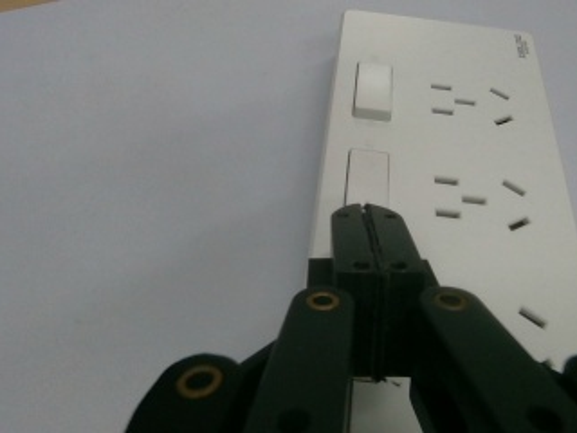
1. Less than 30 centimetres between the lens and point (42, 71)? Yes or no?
yes
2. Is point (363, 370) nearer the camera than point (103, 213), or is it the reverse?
point (363, 370)
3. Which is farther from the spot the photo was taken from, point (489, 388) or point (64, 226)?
point (64, 226)
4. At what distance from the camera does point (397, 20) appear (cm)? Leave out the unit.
16.6
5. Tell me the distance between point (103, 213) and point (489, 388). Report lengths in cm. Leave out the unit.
14.3
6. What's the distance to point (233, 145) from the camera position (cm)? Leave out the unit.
16.7
